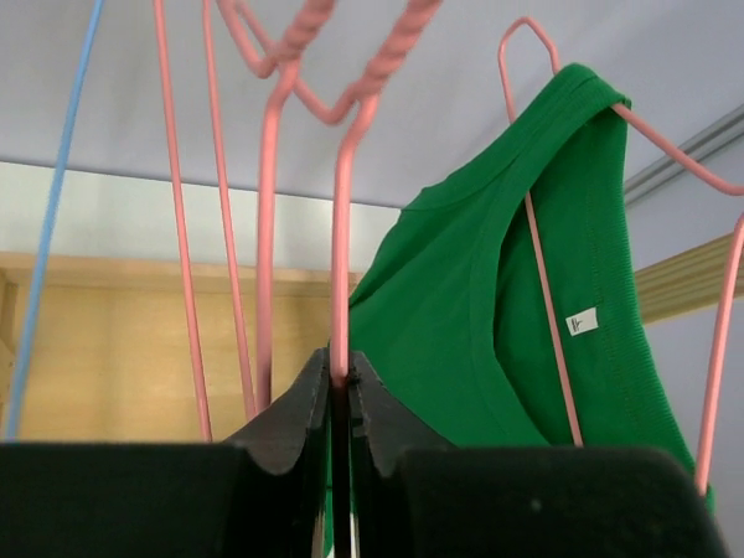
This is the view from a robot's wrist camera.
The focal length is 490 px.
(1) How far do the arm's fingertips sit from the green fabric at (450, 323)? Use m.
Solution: 0.228
